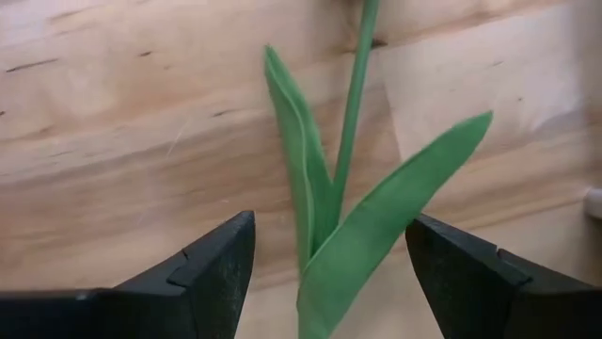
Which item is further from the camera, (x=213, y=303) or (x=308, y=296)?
(x=308, y=296)

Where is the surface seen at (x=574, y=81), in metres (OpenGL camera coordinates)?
(0.099, 0.033, -0.111)

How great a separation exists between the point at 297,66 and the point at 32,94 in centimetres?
9.5

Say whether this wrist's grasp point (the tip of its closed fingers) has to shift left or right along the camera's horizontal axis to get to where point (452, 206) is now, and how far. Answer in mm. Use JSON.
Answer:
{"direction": "right", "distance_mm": 46}

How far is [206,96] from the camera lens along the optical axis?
109mm

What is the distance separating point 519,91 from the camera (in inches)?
4.38

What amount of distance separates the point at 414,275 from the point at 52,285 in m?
0.14

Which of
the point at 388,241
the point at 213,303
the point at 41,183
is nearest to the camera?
the point at 213,303

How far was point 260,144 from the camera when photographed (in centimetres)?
11.2

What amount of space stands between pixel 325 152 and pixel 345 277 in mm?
44

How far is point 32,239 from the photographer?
11.4 cm

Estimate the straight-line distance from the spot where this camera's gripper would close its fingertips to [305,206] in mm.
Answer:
12

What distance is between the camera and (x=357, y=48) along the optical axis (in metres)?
0.11

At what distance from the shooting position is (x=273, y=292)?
119 millimetres

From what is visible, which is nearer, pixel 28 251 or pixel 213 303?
pixel 213 303

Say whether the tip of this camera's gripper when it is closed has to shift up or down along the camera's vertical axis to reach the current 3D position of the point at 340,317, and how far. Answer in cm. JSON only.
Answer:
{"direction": "down", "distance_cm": 3.0}

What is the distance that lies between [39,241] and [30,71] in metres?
0.06

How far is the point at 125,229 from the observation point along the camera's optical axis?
115 mm

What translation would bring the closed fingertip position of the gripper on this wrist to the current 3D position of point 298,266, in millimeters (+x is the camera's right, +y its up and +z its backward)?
(-14, -19, -9)

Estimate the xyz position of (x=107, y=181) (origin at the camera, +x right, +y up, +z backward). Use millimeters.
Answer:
(-74, -4, -112)

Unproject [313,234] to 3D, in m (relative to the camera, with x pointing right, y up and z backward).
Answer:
(0.002, -0.024, -0.111)

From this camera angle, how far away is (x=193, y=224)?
11.5 centimetres

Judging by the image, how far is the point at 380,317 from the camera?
0.402 feet

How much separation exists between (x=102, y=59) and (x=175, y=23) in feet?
0.10

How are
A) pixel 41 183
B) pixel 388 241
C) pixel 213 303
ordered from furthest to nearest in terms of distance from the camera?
pixel 41 183 > pixel 388 241 > pixel 213 303

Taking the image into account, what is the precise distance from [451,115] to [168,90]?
10.3cm
